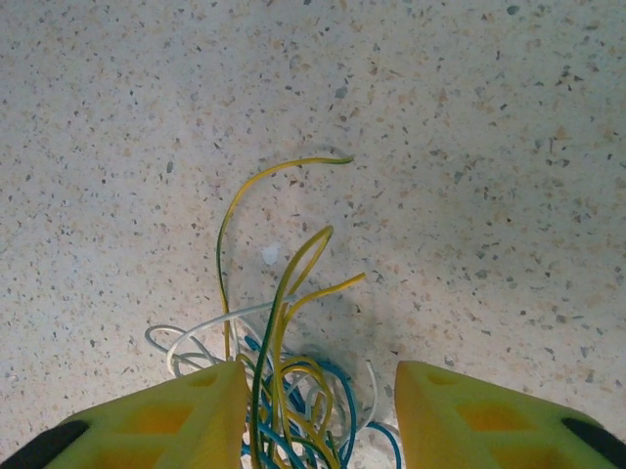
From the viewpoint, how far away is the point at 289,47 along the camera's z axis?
15.3 centimetres

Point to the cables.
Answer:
(293, 381)

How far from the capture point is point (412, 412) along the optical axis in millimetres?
79

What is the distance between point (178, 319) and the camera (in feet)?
0.594

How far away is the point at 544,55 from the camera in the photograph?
4.89 inches

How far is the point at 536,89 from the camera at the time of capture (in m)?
0.126

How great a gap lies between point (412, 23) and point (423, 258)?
8.5cm

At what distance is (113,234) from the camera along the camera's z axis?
190mm

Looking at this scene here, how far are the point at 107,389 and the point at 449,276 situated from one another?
18.2cm

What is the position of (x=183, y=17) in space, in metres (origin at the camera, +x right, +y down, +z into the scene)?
(-0.058, -0.098, 0.167)

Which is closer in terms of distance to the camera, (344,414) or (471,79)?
(471,79)

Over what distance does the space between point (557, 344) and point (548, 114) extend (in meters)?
0.078

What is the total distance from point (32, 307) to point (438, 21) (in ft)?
0.809

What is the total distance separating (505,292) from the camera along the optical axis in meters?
0.134

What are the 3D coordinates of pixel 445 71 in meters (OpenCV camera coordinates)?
(0.046, -0.059, 0.134)

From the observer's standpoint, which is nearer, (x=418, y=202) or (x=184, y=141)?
(x=418, y=202)

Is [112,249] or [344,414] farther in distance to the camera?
[112,249]

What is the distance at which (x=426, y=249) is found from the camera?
0.141 m
